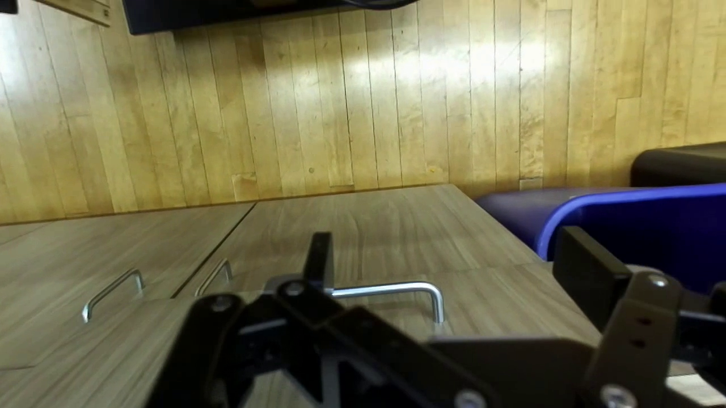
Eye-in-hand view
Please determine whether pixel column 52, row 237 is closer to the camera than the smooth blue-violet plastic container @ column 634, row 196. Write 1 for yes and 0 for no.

0

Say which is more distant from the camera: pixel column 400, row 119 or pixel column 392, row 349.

Pixel column 400, row 119.

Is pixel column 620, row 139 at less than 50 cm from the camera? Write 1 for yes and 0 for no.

0

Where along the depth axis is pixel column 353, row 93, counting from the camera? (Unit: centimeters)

About 95.3 cm.

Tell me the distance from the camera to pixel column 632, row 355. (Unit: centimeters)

About 7.8 cm.

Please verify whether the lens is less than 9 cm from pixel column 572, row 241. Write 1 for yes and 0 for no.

0

